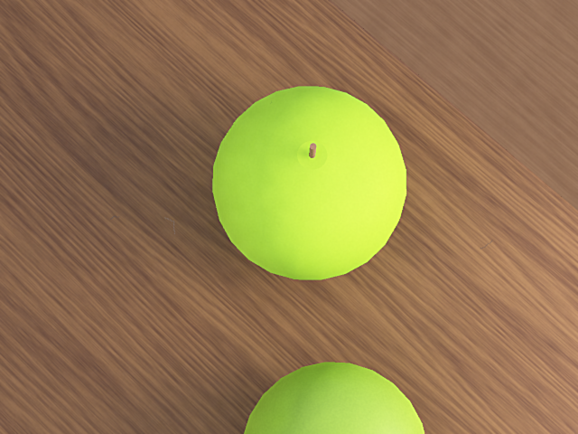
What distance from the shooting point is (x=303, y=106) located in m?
0.391

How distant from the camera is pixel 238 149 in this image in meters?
0.391

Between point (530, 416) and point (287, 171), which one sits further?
point (530, 416)

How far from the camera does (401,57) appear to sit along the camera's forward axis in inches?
44.34

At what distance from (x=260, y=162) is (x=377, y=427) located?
106 mm

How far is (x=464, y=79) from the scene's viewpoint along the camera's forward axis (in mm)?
1120

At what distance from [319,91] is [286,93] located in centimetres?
1.3

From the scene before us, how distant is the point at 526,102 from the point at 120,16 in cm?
72.5

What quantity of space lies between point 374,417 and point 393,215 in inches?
3.14

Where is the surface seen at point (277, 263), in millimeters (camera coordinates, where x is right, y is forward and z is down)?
(-4, 397, 18)

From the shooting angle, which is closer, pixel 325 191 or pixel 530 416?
pixel 325 191

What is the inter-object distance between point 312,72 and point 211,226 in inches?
3.37

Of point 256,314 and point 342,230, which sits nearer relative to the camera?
point 342,230

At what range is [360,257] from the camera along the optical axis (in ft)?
1.310

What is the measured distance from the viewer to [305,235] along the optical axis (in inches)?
15.08

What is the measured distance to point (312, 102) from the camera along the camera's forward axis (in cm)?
39.2

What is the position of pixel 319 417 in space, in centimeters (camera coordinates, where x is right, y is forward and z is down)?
(1.1, 36.4, 7.1)

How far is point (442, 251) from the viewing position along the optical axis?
1.464 ft

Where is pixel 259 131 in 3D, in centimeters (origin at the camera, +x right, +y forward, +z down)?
(-1.1, 38.9, -3.3)

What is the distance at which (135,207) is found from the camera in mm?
450
